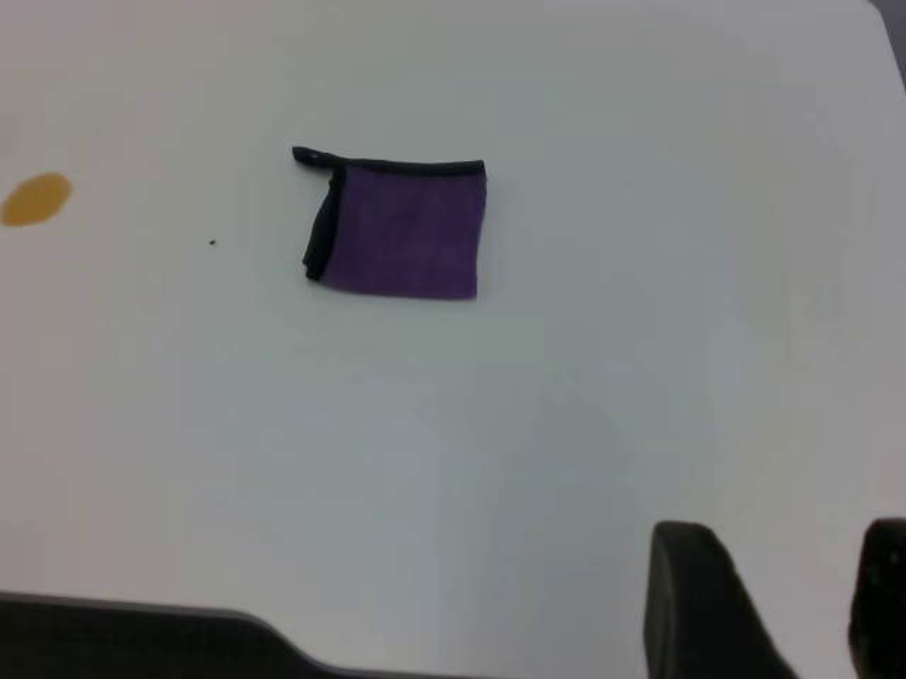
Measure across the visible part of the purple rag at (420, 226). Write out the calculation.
Physical span ~ 11.2 cm
Opposite edges: (315, 219), (480, 231)
Span in pixels = sqrt((480 - 315)**2 + (231 - 219)**2) = 165 px
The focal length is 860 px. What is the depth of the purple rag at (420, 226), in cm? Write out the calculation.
Distance from the camera = focal length * physical span / span in pixels = 860 * 11.2 / 165 = 58.4 cm
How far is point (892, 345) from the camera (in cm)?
54.9
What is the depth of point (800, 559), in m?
0.476
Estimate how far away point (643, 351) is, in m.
0.542
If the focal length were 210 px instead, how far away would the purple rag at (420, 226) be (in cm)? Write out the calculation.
Distance from the camera = focal length * physical span / span in pixels = 210 * 11.2 / 165 = 14.3 cm
